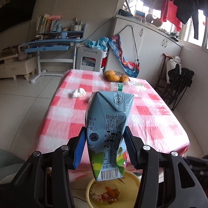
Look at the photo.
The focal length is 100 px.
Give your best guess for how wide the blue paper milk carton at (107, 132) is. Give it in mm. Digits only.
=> 42
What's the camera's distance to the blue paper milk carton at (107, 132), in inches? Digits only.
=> 4
